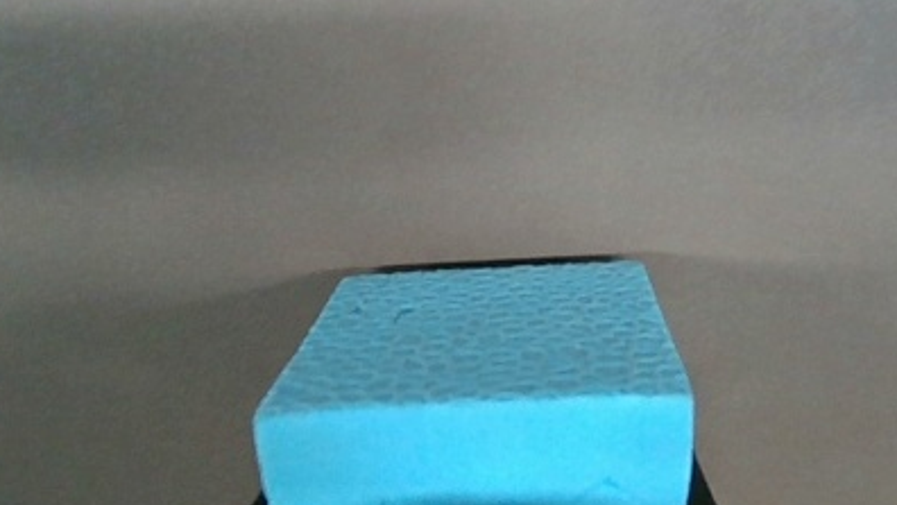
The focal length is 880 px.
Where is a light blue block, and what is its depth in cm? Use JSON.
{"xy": [474, 433], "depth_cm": 11.7}
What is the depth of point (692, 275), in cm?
17.8
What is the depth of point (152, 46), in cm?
16.6
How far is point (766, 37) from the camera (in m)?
0.17
